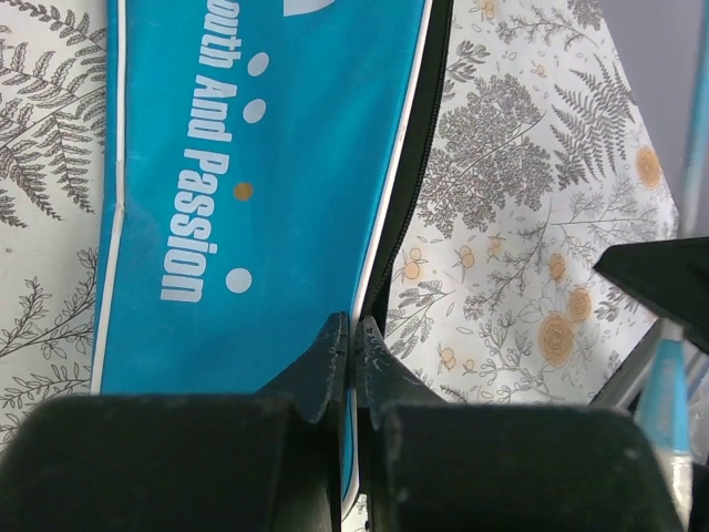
### What's the depth of pixel <243, 261> in this frame? Roughly is fine.
0.17 m

### Camera-to-pixel <166, 210> range? Roughly is fine.
0.18 m

### Which of these is closer to the viewer: pixel <650, 44> or pixel <95, 346>?
Pixel <95, 346>

### Which is more close to camera, pixel <240, 31> or pixel <504, 267>?
Pixel <240, 31>

### How far off is pixel <504, 267> from pixel <95, 346>? Roughly is fine.
0.25 m

